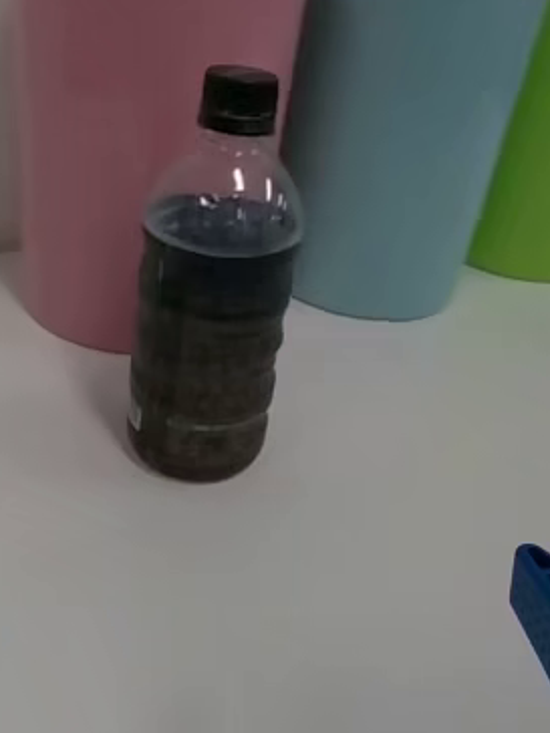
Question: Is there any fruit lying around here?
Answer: No, there isn't any.

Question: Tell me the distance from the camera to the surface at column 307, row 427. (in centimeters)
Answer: 42.5 cm

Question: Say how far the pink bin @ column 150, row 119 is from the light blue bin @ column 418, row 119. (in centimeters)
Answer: 17.2 cm

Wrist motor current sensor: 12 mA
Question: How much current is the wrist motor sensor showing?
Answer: The wrist motor current sensor reads 12 mA.

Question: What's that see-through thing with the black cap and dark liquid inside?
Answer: A plastic bottle

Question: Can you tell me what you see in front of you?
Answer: A clear plastic bottle partly filled with dark liquid stands on a white surface. Behind it are three smooth, rounded containers in pink, light blue and lime green. Part of something blue pokes in at the right edge.

